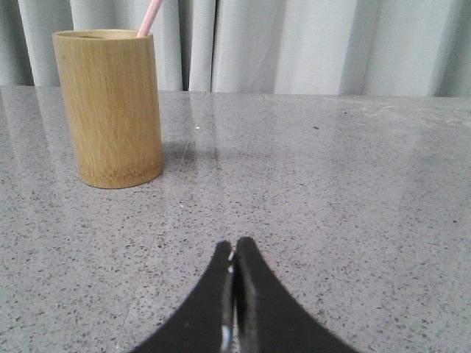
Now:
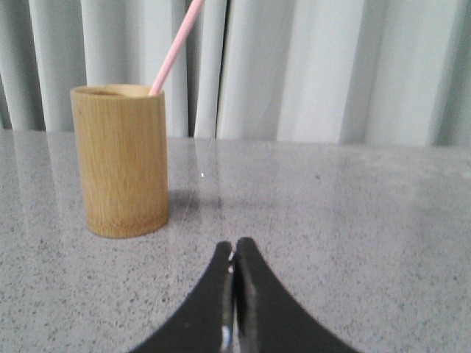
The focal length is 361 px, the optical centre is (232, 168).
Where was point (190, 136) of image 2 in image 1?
[185, 90]
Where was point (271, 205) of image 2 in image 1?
[269, 155]
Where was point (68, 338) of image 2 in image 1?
[63, 283]
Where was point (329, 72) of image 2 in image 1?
[329, 18]
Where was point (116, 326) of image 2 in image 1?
[112, 270]
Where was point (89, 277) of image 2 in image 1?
[83, 226]
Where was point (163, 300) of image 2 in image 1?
[159, 246]
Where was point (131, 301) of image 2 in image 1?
[126, 247]
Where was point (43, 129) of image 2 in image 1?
[31, 85]
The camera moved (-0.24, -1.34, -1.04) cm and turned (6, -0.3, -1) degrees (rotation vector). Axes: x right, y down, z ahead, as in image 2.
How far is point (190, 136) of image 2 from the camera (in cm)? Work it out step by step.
In image 1: (185, 90)
Lens distortion: small
Without the rotation = (185, 90) rotated by (-6, 0.3, 1) degrees = (189, 128)
Parallax in y = 128 - 136 = -8 px, too small to triangulate
Depth by eye ~ 70.9 cm
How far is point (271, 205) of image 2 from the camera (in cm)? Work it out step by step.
In image 1: (269, 155)
Lens distortion: small
Without the rotation = (269, 155) rotated by (-6, 0.3, 1) degrees = (271, 194)
Parallax in y = 194 - 205 = -11 px
Pixels from centre = 194 - 168 = 26 px
Depth = (focal length * move down - pixels from centre * move ahead) / parallax = (361 * (-1.34) - 26 * (-1.04)) / (-11) = (-483.74 - (-27.04)) / (-11) = -456.7 / (-11) = 41.5 cm
